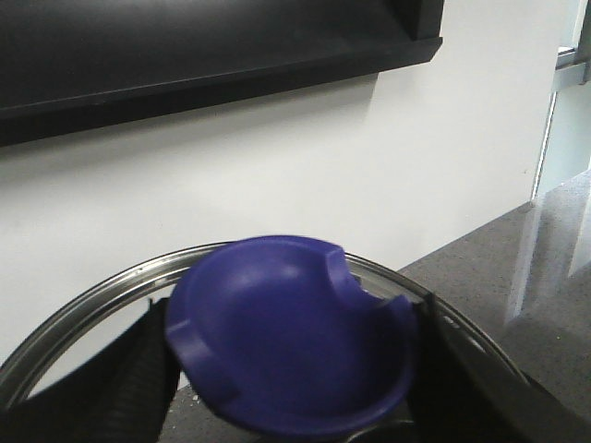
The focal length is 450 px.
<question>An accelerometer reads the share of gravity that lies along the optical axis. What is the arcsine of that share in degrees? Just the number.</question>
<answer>30</answer>
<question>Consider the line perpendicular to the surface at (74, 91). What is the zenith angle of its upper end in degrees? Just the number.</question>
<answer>57</answer>
